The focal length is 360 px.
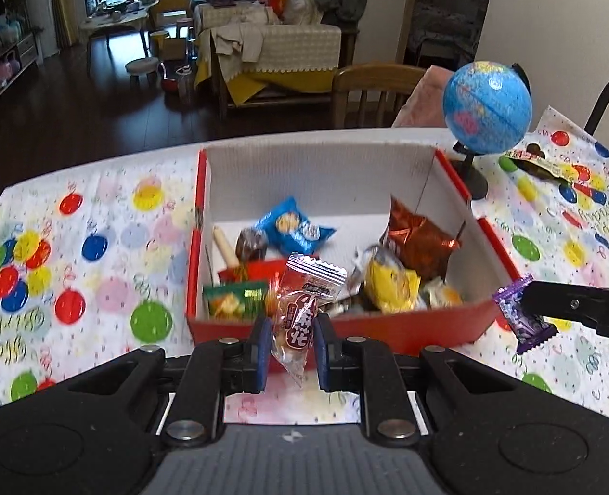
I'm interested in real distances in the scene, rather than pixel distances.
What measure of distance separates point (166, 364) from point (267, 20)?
216.3cm

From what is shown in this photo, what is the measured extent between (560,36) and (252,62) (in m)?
1.504

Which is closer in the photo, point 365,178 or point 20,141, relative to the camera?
point 365,178

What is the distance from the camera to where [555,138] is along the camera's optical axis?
625 mm

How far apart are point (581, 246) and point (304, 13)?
187.1cm

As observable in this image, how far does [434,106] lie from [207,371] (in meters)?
0.956

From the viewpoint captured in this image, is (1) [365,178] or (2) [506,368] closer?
(2) [506,368]

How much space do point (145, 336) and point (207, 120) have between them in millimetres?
1990

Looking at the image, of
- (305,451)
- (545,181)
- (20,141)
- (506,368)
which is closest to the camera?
(305,451)

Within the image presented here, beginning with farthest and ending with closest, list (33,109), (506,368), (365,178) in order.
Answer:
(33,109) → (365,178) → (506,368)

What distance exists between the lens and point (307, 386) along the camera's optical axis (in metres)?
0.308

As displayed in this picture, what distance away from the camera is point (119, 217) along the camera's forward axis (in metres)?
0.427

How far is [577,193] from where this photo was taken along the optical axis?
1.799 ft

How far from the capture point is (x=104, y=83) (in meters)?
2.451

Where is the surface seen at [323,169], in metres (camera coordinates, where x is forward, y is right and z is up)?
(0.408, 0.022, 0.089)

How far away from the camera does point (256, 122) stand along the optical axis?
205.0 centimetres

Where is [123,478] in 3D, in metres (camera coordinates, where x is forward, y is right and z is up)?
(0.043, -0.028, -0.037)

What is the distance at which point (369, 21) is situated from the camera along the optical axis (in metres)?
1.803

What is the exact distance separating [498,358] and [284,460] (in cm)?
36.3

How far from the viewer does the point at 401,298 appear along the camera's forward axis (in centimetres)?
31.9

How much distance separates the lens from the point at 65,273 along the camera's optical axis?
1.178ft

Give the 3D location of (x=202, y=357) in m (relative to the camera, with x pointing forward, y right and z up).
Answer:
(0.089, -0.027, -0.029)

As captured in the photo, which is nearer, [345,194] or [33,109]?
[345,194]
